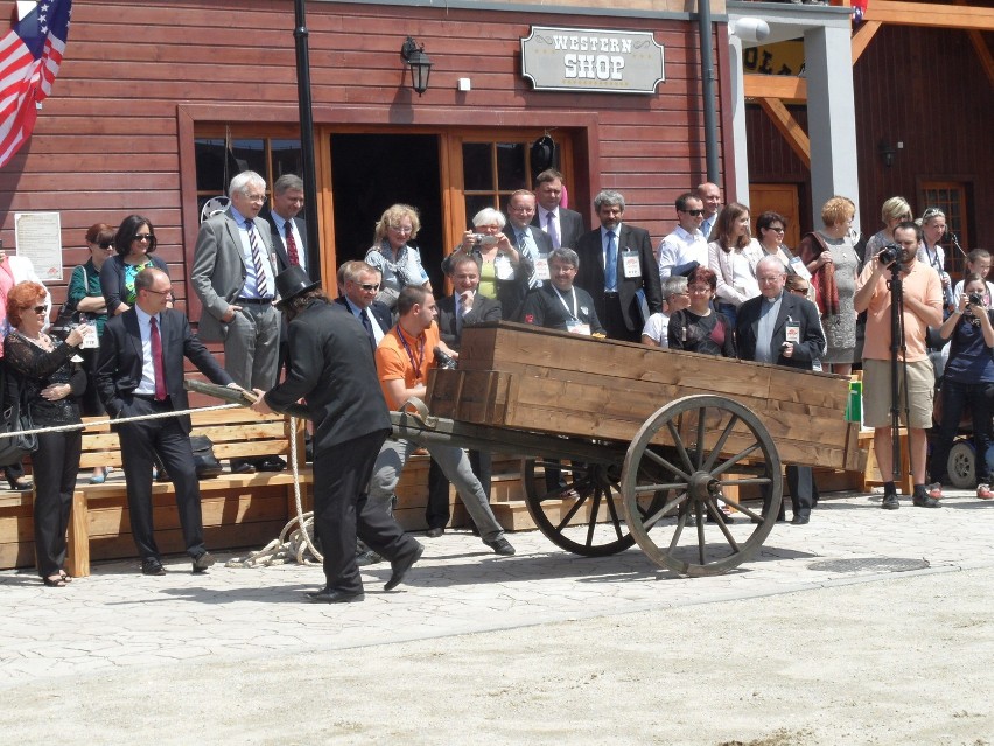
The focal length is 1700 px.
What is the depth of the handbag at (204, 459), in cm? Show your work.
Edges: (201, 435), (210, 478)
Actual size ≈ 28.2 cm
Size in pixels = √((210 − 201)² + (478 − 435)²) = 44 px
Depth = focal length × actual size / size in pixels = 1700 × 28.2 / 44 = 1089.5 cm
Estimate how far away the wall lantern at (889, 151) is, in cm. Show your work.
Edges: (888, 139), (888, 167)
Actual size ≈ 36.8 cm
Size in pixels = 167 − 139 = 28 px
Depth = focal length × actual size / size in pixels = 1700 × 36.8 / 28 = 2234.3 cm
